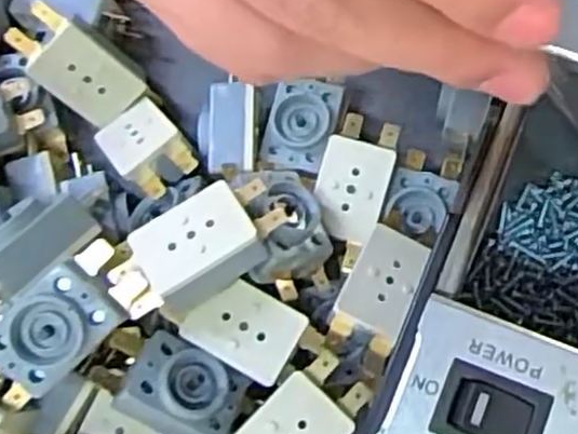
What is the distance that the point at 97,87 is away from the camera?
317 mm

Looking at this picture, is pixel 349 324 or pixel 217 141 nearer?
pixel 349 324

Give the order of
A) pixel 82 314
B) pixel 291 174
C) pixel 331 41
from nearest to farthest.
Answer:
1. pixel 331 41
2. pixel 82 314
3. pixel 291 174

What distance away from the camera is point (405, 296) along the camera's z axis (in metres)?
0.267

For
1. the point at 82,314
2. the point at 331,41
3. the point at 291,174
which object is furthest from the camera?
the point at 291,174

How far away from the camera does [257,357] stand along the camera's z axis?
26.9 centimetres

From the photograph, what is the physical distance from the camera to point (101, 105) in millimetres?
321

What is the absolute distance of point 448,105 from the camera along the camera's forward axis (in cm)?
29.7

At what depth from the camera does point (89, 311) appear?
25.7 centimetres

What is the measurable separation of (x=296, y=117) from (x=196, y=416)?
0.119 meters

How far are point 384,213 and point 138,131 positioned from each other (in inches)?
3.94

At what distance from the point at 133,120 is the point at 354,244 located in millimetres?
100

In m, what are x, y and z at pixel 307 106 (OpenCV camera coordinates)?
(0.008, -0.044, 0.309)

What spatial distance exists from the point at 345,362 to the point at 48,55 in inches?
6.38

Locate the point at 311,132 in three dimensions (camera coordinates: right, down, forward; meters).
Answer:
(0.009, -0.033, 0.307)

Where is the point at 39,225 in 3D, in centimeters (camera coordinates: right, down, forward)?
(-8.2, 0.3, 27.1)

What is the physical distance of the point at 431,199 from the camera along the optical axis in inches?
11.61

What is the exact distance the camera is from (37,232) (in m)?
0.270

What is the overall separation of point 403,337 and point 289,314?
113 millimetres

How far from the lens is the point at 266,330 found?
0.271m

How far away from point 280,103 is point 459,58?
16.9 centimetres

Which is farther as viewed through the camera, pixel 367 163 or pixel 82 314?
pixel 367 163
